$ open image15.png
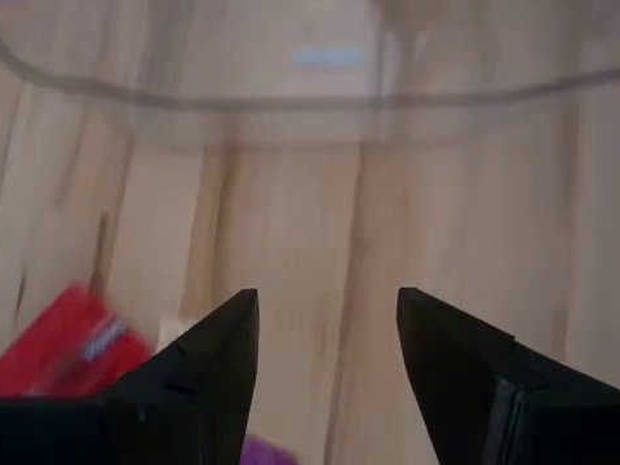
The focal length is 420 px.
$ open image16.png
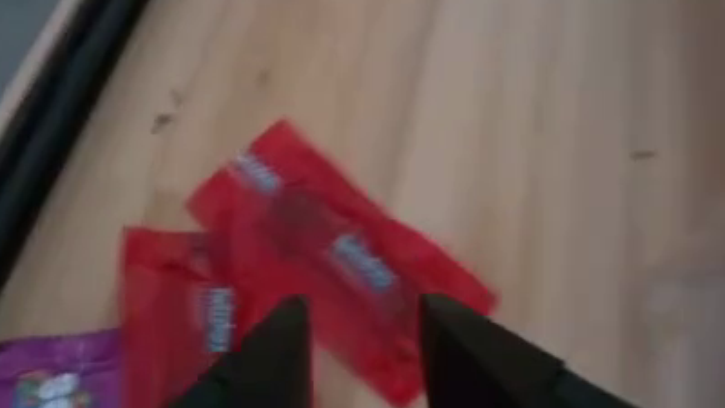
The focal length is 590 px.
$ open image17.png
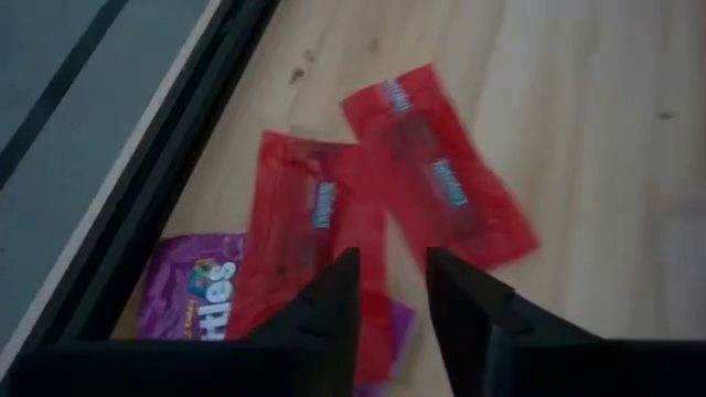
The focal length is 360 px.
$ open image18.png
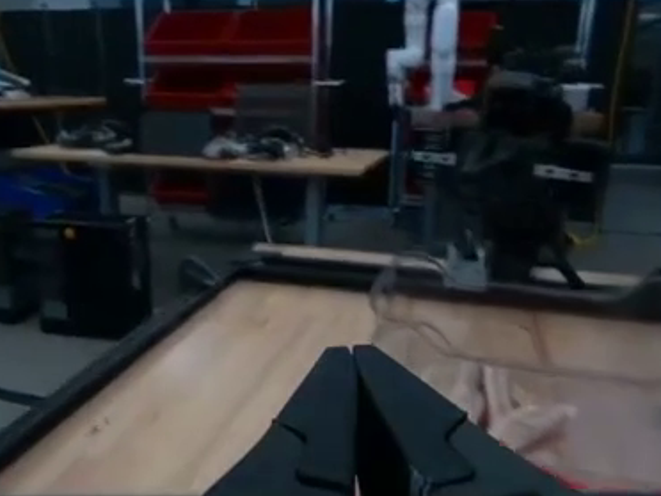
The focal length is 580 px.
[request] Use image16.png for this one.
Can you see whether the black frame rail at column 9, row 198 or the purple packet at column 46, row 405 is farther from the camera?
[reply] the black frame rail
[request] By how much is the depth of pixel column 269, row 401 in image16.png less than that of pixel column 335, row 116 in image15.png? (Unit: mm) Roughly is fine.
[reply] 195 mm
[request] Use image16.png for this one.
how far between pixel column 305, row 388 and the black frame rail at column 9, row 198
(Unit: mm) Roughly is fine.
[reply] 168 mm
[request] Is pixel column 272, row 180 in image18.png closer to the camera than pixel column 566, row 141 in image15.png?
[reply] no
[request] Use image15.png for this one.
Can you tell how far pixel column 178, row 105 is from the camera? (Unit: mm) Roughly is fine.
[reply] 249 mm
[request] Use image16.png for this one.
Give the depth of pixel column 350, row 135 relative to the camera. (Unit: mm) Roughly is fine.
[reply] 247 mm
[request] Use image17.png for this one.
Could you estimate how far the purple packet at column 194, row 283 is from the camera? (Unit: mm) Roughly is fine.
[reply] 155 mm
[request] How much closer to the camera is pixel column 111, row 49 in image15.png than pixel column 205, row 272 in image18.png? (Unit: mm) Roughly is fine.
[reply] 482 mm
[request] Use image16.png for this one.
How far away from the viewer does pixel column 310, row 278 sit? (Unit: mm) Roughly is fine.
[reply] 210 mm
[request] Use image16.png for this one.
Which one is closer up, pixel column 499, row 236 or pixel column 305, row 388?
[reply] pixel column 305, row 388
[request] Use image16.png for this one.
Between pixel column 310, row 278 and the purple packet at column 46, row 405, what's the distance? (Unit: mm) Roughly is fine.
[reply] 95 mm
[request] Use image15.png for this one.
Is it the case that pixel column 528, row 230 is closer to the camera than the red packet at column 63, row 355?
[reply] no
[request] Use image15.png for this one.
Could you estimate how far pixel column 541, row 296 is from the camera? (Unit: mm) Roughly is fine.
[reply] 263 mm
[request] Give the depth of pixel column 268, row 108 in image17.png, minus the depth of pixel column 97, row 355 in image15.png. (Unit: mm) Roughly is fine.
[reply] -31 mm
